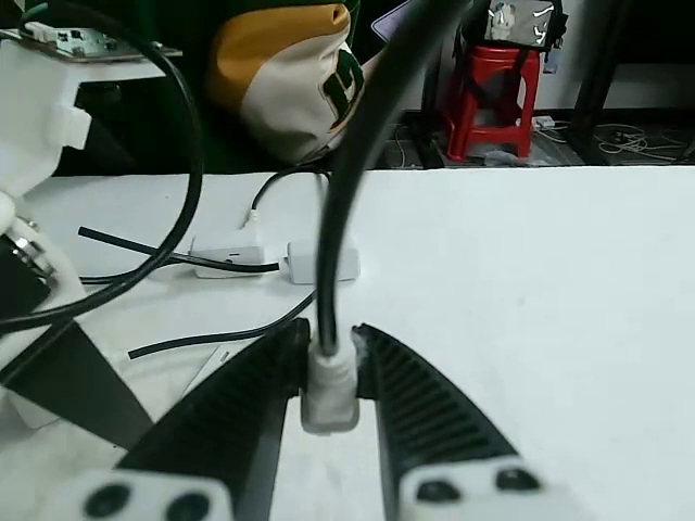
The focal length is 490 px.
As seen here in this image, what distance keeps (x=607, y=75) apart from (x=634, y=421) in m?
1.777

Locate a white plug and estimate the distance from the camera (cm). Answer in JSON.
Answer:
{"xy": [325, 392], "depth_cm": 12.1}

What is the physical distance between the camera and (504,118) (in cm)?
181.4

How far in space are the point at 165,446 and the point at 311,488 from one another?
17.4cm

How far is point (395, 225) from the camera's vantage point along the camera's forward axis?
1.331ft

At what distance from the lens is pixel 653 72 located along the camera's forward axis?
6.167 feet

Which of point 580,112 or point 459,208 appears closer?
point 459,208

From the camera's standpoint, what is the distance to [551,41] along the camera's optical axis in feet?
5.215

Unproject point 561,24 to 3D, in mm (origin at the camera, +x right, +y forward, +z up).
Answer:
(647, 1564, 753)

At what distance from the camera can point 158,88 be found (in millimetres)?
465

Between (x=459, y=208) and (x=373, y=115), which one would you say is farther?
(x=459, y=208)

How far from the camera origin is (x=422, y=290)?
346 millimetres

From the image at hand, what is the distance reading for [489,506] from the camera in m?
0.071

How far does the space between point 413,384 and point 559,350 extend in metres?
0.233

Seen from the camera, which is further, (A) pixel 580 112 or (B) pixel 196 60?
(A) pixel 580 112

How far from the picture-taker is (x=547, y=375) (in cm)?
29.2

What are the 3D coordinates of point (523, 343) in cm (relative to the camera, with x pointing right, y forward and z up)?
(10.5, 31.0, -5.2)

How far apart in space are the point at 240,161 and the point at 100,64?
44.2 centimetres
